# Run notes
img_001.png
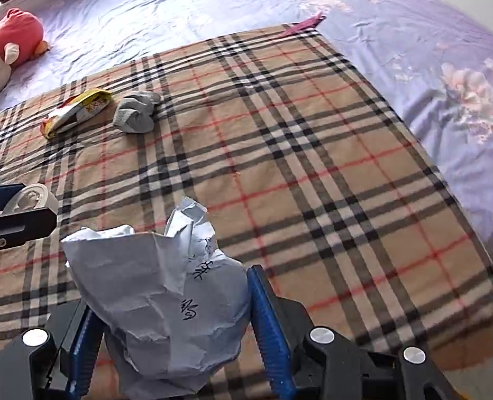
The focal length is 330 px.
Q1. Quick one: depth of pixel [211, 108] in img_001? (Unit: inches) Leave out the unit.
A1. 11.3

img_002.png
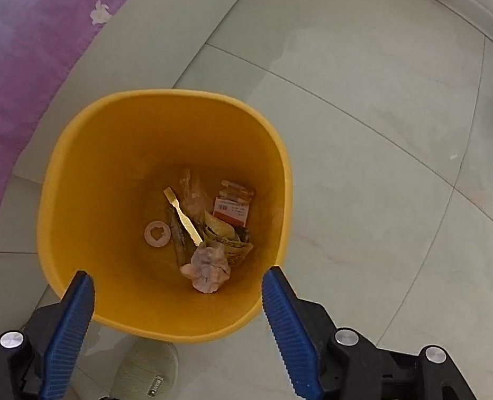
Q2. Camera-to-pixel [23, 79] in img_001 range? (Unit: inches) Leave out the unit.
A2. 35.1

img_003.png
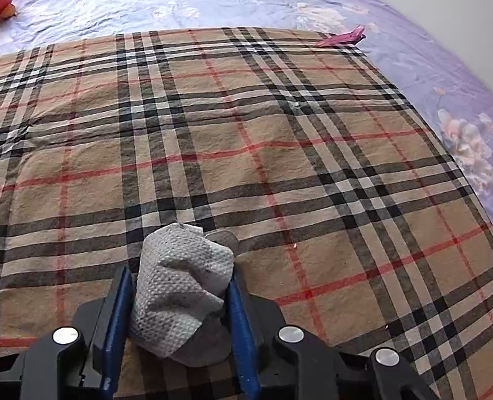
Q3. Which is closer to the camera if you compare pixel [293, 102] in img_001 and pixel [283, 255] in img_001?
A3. pixel [283, 255] in img_001

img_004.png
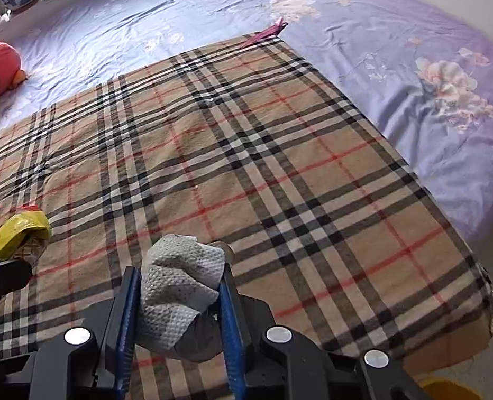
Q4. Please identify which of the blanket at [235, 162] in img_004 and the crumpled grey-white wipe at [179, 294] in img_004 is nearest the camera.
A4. crumpled grey-white wipe

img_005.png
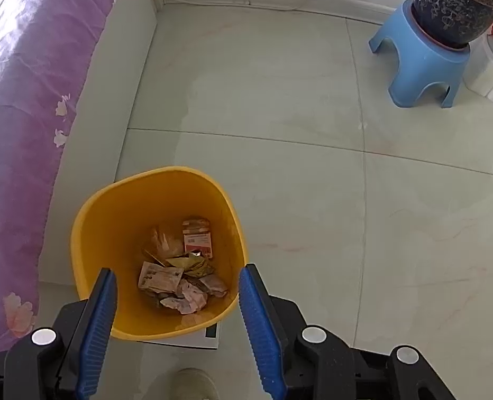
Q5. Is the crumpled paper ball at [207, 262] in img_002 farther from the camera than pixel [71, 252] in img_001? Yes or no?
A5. yes

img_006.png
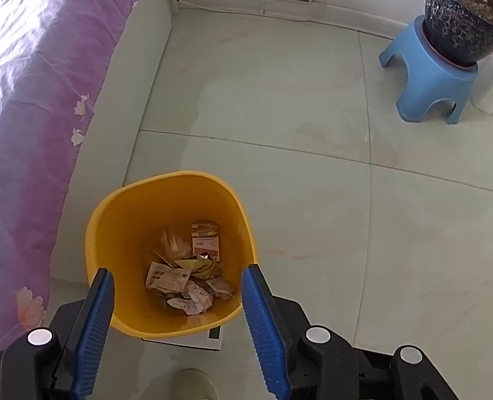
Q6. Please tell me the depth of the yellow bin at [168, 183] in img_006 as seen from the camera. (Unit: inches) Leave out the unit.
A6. 17.6

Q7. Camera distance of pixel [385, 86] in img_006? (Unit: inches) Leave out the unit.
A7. 37.3

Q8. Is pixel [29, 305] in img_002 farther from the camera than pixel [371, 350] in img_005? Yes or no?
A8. no

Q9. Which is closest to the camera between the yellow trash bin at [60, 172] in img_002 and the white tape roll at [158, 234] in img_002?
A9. yellow trash bin

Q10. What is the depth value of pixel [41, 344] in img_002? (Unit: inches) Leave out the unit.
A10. 2.7

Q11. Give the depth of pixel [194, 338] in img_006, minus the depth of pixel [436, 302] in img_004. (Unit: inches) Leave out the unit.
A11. 16.8

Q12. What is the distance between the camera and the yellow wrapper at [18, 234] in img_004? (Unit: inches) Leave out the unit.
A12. 5.5

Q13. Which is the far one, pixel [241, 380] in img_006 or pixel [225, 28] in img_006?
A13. pixel [225, 28] in img_006

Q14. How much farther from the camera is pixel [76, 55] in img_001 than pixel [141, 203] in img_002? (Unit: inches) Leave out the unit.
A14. 18.0

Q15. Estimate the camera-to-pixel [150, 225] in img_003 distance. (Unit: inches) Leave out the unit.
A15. 5.6

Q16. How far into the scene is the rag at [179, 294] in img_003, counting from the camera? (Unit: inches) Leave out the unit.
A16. 4.0

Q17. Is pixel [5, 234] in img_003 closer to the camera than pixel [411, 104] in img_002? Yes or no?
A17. yes

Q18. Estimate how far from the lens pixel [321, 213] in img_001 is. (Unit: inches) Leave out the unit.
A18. 8.2

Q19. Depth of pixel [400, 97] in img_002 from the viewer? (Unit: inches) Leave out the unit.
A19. 26.0

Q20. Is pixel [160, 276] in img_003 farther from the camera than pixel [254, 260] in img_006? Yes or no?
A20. no

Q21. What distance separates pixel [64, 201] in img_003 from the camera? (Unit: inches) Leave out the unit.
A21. 5.7

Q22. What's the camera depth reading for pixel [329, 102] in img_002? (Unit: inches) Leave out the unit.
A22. 26.1

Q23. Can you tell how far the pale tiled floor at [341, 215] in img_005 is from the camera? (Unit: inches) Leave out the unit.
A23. 31.3

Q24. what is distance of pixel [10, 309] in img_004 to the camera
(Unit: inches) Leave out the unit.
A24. 7.2

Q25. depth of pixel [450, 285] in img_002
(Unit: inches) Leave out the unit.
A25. 23.4

